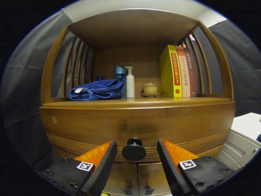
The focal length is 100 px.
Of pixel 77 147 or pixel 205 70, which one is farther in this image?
pixel 205 70

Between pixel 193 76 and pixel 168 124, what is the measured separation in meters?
0.321

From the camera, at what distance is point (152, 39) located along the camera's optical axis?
436 millimetres

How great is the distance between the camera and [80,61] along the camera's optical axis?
0.398 m

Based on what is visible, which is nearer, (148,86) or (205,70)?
(205,70)

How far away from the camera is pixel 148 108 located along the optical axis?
16.5 centimetres

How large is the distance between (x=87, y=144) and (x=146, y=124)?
0.143 metres

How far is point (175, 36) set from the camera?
37.2cm

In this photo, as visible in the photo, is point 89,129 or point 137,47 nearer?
point 89,129

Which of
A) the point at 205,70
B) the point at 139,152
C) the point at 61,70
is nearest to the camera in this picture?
the point at 139,152

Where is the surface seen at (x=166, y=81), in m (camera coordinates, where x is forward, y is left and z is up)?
(0.438, -0.172, 0.094)

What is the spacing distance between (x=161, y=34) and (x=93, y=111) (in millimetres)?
512

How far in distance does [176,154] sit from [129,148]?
0.250 ft

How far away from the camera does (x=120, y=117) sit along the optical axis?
0.546 feet

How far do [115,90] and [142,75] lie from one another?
255 mm

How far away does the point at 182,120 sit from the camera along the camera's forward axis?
15.9 centimetres

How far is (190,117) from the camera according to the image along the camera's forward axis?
0.157 m

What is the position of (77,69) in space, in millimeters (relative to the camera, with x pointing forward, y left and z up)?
(393, 259, 159)

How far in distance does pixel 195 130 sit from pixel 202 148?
76 mm

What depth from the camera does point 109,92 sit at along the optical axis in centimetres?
29.3

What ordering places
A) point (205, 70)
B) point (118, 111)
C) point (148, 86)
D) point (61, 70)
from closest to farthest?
1. point (118, 111)
2. point (205, 70)
3. point (148, 86)
4. point (61, 70)

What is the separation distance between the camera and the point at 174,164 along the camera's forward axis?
0.211 feet

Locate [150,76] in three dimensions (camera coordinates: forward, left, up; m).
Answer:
(0.517, -0.113, 0.139)
